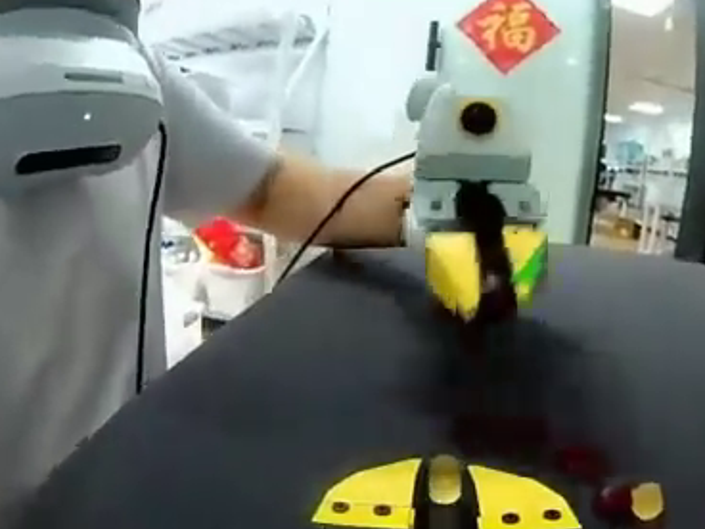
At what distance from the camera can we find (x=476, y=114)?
23.5cm

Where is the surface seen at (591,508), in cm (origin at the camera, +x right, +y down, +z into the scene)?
(8.5, 9.5, 11.3)

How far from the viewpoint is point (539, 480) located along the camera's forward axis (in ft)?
0.440

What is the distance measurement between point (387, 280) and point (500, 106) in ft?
0.653

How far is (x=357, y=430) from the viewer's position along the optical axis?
172 millimetres

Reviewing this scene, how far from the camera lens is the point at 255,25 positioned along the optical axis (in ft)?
6.036

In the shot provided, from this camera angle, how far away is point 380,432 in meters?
0.171

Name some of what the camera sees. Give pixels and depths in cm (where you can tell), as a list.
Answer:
- worktop [272,397]: 19.5 cm
- yellow candy [445,476]

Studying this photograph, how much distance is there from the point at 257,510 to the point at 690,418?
0.221 m

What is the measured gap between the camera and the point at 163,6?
2.152 meters

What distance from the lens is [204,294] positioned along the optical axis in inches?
72.35

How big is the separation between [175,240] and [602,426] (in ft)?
7.079

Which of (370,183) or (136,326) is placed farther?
(370,183)

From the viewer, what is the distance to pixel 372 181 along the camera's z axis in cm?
40.6

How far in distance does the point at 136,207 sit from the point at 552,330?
0.356 metres

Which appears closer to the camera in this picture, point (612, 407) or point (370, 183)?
point (612, 407)

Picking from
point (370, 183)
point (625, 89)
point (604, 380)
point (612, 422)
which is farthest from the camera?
point (625, 89)

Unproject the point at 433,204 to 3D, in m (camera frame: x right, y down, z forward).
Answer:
(0.048, -0.036, 0.234)
